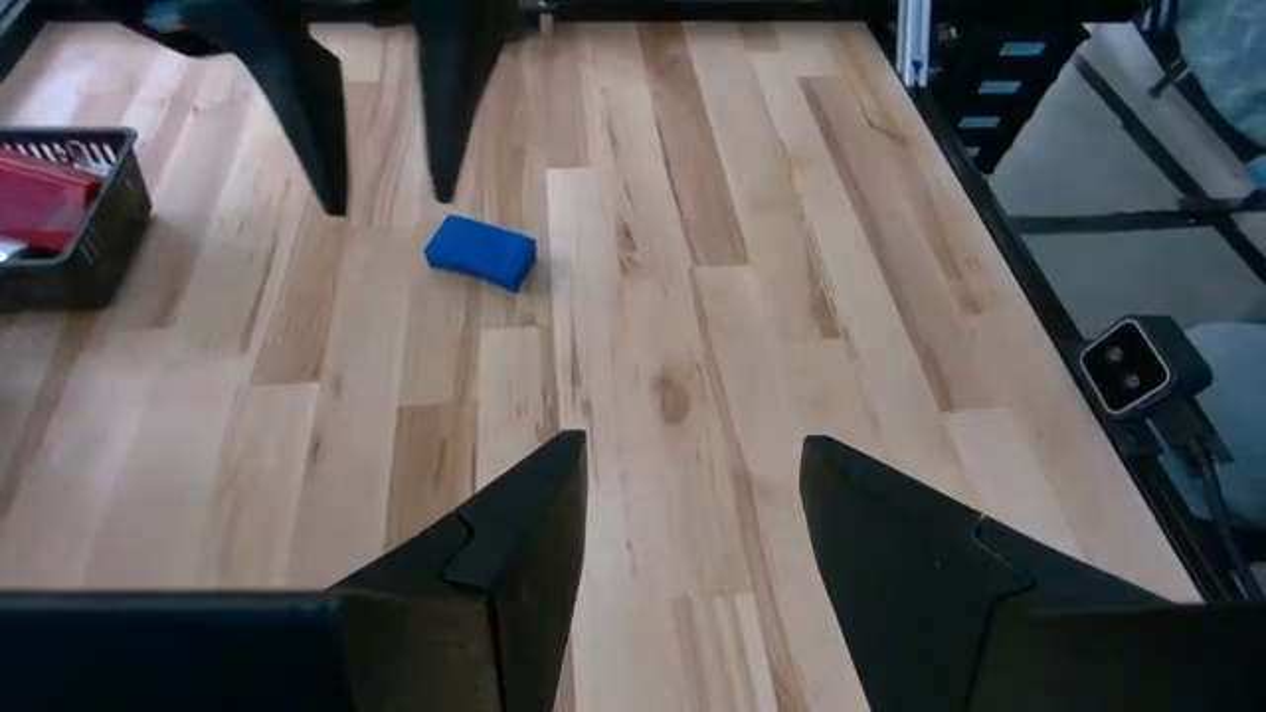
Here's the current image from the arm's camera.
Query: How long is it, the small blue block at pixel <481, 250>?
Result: approximately 6.5 cm
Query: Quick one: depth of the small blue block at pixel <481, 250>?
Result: approximately 39.8 cm
